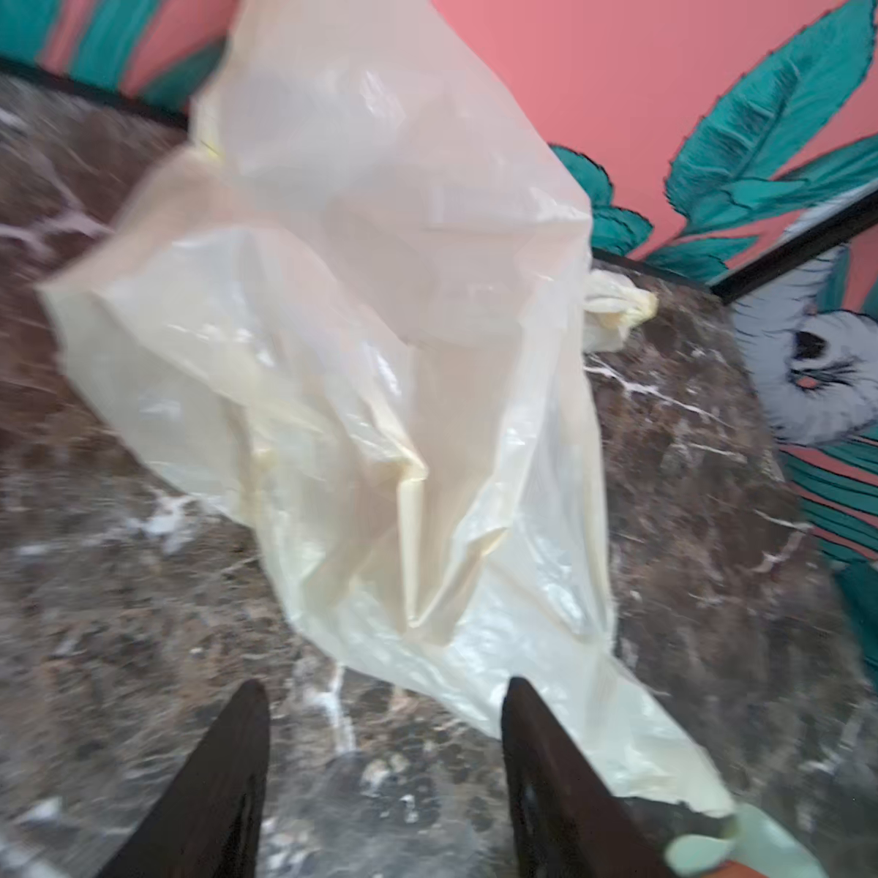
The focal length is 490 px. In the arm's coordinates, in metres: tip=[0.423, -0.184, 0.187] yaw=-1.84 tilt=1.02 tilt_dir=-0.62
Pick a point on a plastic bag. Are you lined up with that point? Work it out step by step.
Plastic bag: at (432, 541)
Where the gripper would land if lowered straight down: (204, 695)
Offset right in the picture: about 0.062 m
Offset up in the picture: about 0.053 m
Picture right, in the arm's axes = (cos(yaw), sin(yaw)) = (cos(-1.84), sin(-1.84)) = (-0.266, -0.964)
Picture up, in the arm's axes = (-sin(yaw), cos(yaw)) = (0.964, -0.266)
Move = offset right * picture right + offset up * picture up = 0.062 * (-0.266, -0.964) + 0.053 * (0.964, -0.266) = (0.035, -0.074) m
Goal = tip + move = (0.423, -0.184) + (0.035, -0.074) = (0.458, -0.258) m
Length of the move = sqrt(0.035^2 + (-0.074)^2) = 0.082 m
Lined up (within 0.02 m)? 0.082 >= 0.02, so no
